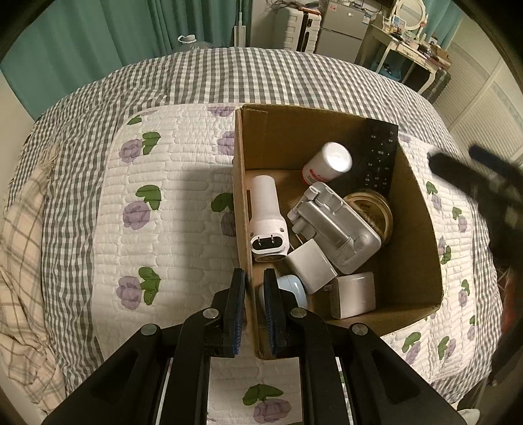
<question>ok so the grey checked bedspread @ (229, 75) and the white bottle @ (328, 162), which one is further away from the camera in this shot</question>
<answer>The grey checked bedspread</answer>
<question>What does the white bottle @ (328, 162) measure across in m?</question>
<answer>0.033 metres</answer>
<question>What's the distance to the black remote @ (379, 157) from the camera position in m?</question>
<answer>0.187 metres</answer>
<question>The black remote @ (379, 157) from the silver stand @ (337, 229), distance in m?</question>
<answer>0.096 metres</answer>
